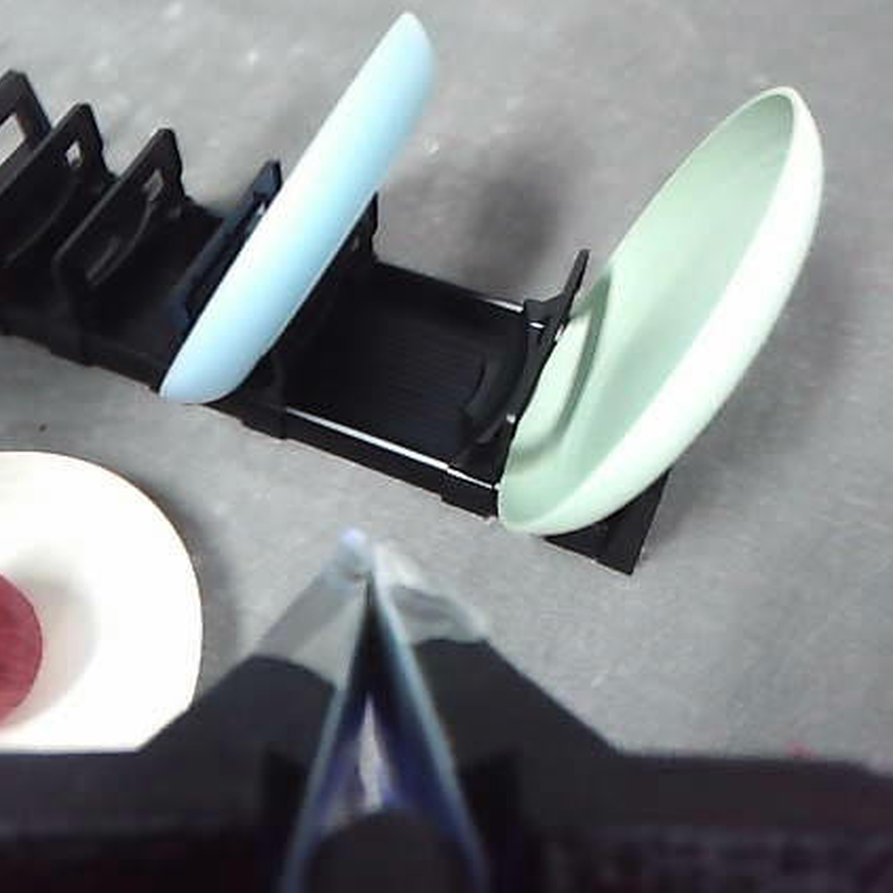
Query: Sanity check: how long is the light blue plate @ 292,248 really, in centimeters? Number only.
Result: 17.3
